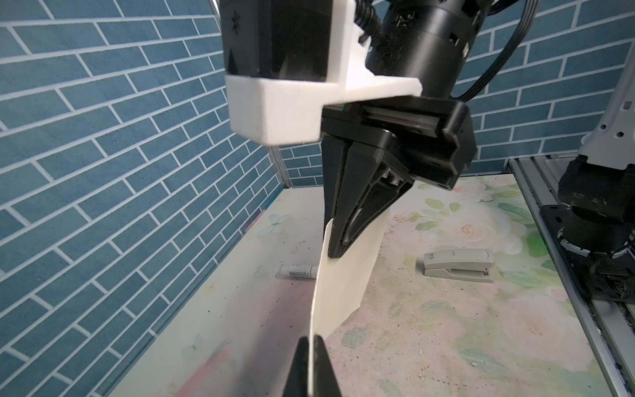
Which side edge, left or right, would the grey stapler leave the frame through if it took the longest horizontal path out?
Left.

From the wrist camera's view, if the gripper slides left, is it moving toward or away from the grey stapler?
Away from.

